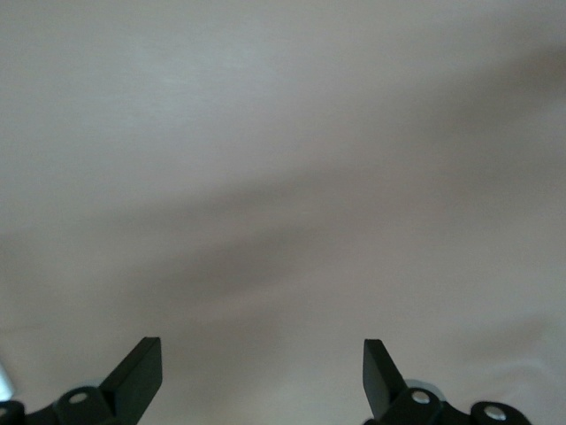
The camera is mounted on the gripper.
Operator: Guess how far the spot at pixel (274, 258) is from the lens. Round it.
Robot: It's roughly 50 centimeters from the lens.
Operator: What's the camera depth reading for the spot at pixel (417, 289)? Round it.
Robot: Roughly 56 centimeters from the viewpoint.
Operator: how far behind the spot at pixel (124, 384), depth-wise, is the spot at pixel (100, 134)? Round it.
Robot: 30 centimeters more distance.
